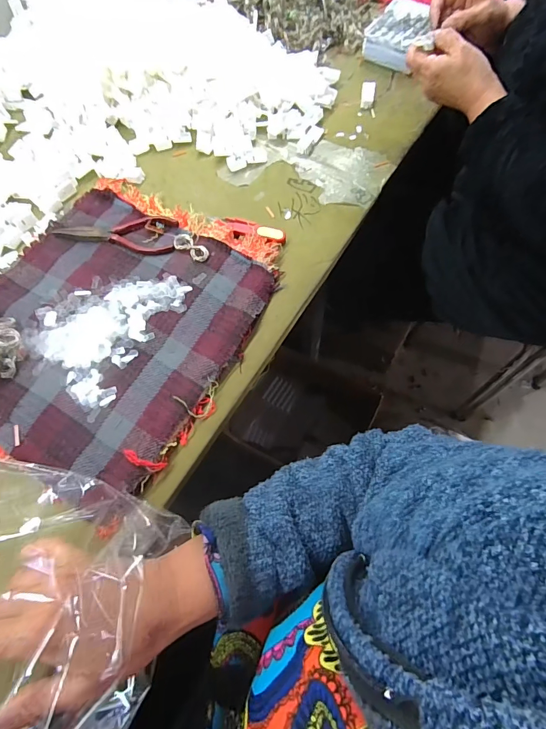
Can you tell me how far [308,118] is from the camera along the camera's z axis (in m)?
0.588

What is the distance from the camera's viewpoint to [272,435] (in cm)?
109.6

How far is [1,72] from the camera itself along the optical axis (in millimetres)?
620

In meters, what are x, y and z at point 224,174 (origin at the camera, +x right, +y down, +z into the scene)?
(-0.069, -0.269, 0.554)

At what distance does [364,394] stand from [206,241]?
2.648 ft

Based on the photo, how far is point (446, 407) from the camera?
1246 mm

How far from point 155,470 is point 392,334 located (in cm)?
90.6

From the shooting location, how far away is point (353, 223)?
0.510 metres

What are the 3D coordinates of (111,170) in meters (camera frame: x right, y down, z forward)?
(-0.226, -0.272, 0.549)

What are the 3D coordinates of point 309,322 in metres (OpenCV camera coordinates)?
(0.087, -0.100, 0.944)

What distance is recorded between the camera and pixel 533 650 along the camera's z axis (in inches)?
5.07

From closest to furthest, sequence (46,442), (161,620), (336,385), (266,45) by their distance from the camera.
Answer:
(161,620)
(46,442)
(266,45)
(336,385)

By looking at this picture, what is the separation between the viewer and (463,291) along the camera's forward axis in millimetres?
669

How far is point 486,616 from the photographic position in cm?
14.6

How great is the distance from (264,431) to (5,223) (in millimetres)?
764

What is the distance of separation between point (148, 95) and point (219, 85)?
11.0cm

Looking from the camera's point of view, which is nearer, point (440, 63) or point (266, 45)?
point (440, 63)

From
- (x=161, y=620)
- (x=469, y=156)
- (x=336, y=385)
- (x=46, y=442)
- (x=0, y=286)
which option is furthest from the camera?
(x=336, y=385)

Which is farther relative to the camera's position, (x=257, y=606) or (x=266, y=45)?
(x=266, y=45)

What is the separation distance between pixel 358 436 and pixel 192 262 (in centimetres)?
27.5

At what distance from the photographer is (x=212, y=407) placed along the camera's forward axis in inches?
15.98

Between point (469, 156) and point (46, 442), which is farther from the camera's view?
point (469, 156)

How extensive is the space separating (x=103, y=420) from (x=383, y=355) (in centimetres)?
91.0
